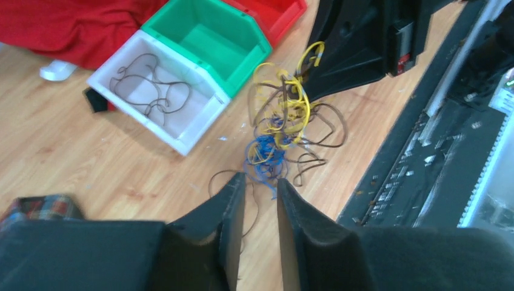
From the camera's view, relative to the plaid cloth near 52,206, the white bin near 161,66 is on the right.
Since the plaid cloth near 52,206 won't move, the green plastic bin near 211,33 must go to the left in the image to meet it.
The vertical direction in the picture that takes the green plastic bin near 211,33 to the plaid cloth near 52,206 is down.
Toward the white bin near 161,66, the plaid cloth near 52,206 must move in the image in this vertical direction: up.
